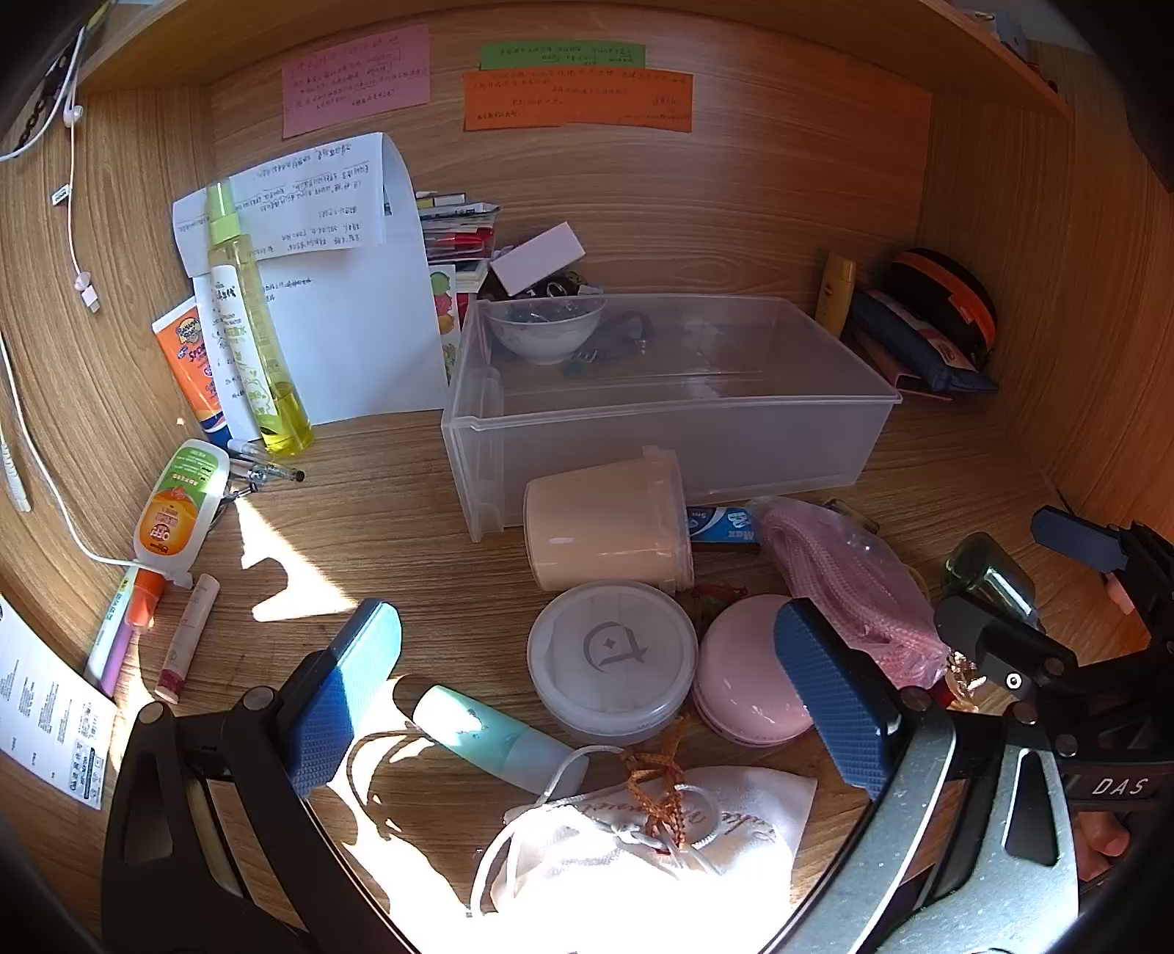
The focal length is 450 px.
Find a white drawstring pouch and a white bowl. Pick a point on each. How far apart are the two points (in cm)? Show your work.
White drawstring pouch: pixel (643, 844), depth ≈ 9.5 cm
White bowl: pixel (547, 327), depth ≈ 33.6 cm
Offset in the image plane ≈ 22.3 cm
Depth offset = 33.6 - 9.5 = 24.1 cm
Straight-line distance = sqrt(offset in the image plane^2 + depth offset^2) = sqrt(22.3^2 + 24.1^2) = 32.8 cm
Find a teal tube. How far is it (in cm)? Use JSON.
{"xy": [500, 738], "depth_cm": 14.7}
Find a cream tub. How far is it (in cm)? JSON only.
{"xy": [606, 525], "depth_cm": 18.2}
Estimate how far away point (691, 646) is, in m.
0.16
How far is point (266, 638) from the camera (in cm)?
18.3
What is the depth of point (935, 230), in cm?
36.3
